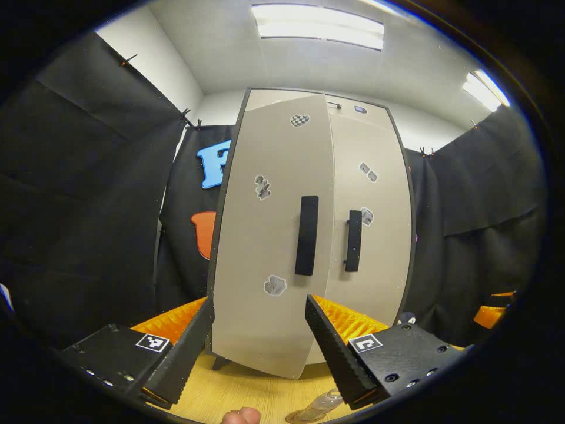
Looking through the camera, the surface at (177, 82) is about 1468 mm away.
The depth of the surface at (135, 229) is 668 mm.
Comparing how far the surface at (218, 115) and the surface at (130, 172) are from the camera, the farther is the surface at (218, 115).
